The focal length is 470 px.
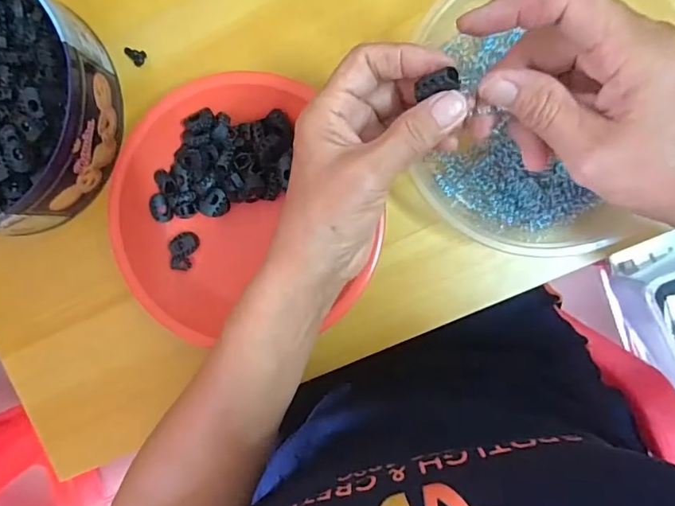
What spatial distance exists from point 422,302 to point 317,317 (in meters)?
0.116

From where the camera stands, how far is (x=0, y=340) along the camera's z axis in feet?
1.208

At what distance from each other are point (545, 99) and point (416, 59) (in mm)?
63

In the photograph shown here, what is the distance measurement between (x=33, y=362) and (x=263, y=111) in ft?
0.929

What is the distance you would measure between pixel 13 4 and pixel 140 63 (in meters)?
0.093

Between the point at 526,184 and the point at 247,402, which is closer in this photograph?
the point at 247,402

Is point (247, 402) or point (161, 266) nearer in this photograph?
point (247, 402)

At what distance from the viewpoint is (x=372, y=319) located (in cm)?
36.3

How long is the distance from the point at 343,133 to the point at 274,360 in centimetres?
13.5

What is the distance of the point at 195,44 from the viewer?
0.353 m

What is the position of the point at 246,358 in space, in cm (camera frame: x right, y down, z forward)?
(-5.4, 6.2, 27.1)

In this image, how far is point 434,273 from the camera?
14.43 inches

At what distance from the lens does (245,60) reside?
35.6 cm

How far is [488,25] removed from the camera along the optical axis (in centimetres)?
22.4

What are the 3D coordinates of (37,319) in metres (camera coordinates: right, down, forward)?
(-0.253, 0.056, 0.373)

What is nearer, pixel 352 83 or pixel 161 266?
pixel 352 83

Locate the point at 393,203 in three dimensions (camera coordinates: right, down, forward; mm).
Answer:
(40, -37, 358)

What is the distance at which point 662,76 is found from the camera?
202mm

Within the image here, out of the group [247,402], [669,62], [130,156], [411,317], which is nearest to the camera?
[669,62]

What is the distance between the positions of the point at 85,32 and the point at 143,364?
269mm

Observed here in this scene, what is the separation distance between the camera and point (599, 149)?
8.68 inches

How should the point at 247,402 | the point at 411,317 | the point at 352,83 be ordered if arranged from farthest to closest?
the point at 411,317 > the point at 247,402 > the point at 352,83

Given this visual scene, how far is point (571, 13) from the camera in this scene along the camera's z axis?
8.13 inches
